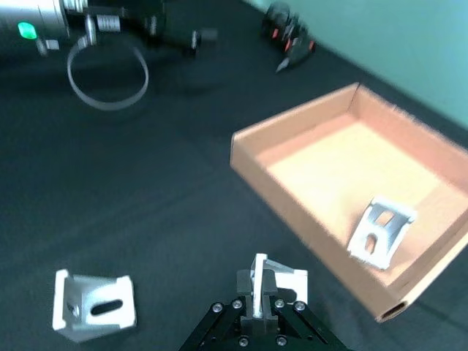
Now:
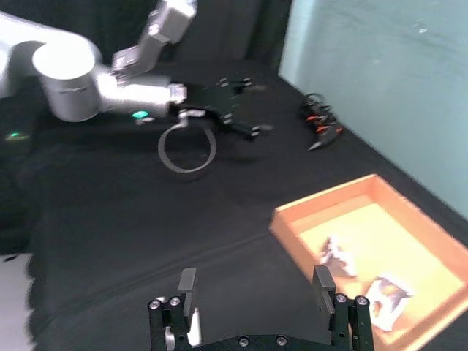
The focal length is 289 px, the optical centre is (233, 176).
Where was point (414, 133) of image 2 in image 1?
[398, 47]
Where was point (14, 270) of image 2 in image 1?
out of view
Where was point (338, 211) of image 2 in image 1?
[315, 136]
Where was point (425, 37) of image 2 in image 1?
out of view
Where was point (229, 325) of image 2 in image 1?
[177, 293]
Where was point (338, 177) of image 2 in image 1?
[313, 98]
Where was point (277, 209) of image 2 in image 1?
[235, 138]
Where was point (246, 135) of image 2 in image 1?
[184, 49]
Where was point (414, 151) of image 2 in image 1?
[400, 68]
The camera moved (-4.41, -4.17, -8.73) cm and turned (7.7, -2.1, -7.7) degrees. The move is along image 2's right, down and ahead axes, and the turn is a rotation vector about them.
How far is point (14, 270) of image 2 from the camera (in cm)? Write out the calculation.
Same point in image 1: out of view, so can't triangulate
Depth ≈ 98.2 cm
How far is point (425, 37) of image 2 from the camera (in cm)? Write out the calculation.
Same point in image 1: out of view, so can't triangulate
Depth ≈ 72.0 cm
